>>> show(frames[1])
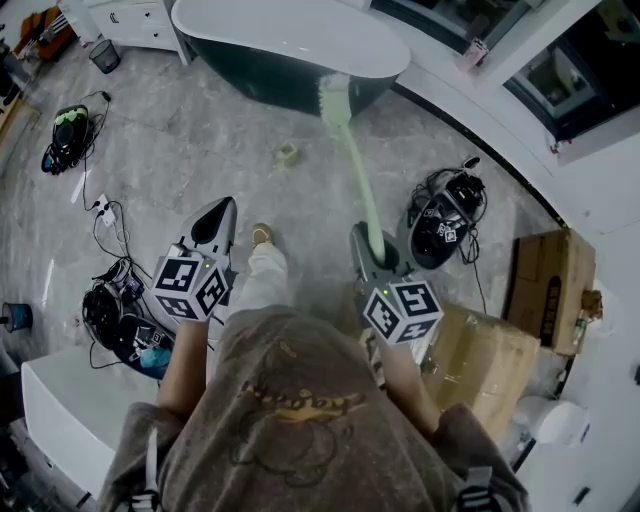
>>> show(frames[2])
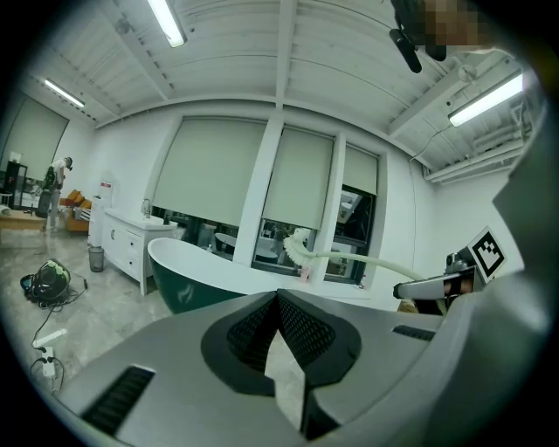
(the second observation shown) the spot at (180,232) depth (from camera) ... 5.5 ft.
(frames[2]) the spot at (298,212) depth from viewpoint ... 5.4 ft.
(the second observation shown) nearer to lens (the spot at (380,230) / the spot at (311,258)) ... The spot at (311,258).
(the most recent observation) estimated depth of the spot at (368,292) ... 4.9 ft.
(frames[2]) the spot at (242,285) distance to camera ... 4.4 ft.
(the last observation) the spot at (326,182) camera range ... 5.5 ft.
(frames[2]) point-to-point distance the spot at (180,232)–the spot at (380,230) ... 9.4 ft.
